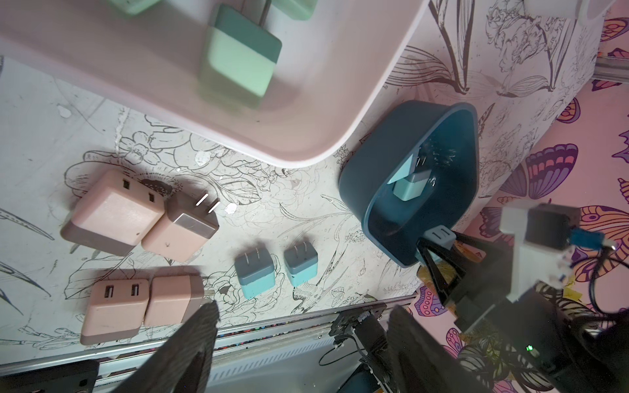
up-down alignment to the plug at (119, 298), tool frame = 0.069 meters down
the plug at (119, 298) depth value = 0.185 meters
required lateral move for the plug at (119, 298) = Left
